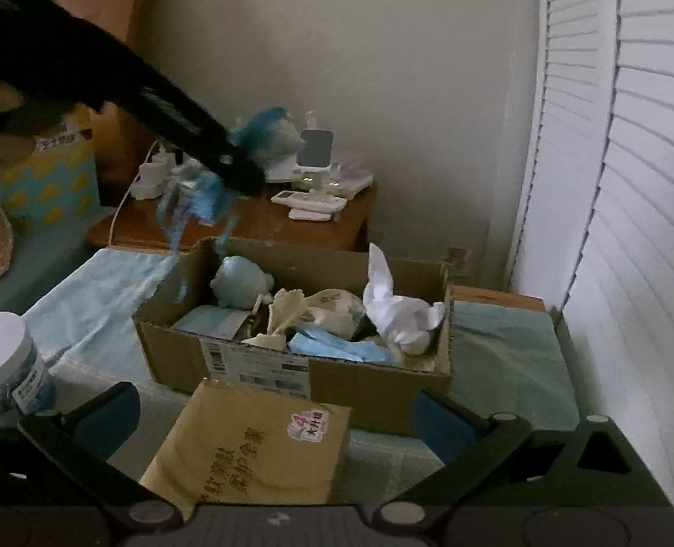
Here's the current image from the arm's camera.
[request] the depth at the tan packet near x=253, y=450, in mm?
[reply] 201 millimetres
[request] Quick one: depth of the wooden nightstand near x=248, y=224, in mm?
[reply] 722 millimetres
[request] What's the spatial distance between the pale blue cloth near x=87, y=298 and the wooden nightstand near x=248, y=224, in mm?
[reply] 348 millimetres
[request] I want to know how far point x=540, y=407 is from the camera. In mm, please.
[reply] 300 millimetres
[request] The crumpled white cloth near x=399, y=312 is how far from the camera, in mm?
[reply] 320 millimetres
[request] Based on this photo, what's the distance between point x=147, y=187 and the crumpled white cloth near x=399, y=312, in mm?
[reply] 702 millimetres
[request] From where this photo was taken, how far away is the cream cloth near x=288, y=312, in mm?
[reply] 336 millimetres
